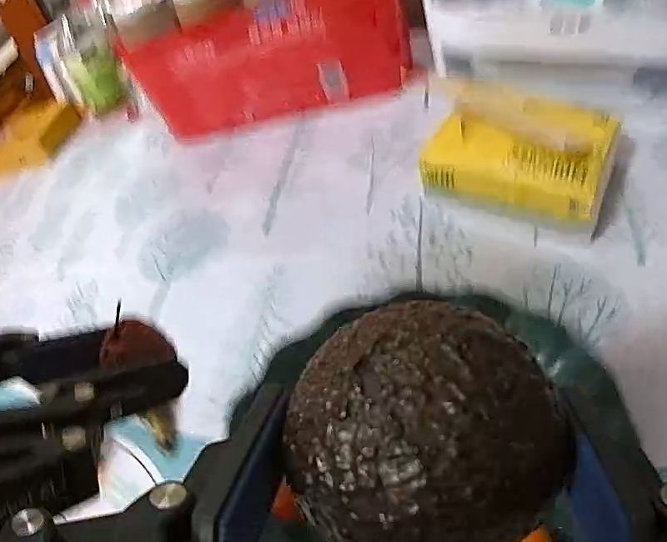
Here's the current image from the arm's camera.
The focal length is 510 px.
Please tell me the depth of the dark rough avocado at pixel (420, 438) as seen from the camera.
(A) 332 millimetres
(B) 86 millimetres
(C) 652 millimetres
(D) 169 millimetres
(B)
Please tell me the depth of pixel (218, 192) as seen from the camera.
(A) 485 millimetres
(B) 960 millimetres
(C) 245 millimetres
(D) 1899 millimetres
(A)
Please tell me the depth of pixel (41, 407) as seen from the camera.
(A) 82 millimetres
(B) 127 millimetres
(B)
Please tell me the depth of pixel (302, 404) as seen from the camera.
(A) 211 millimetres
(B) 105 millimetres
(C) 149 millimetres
(B)
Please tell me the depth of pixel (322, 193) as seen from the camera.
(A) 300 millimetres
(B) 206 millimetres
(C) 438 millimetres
(C)
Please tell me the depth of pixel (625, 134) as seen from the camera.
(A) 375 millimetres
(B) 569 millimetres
(A)
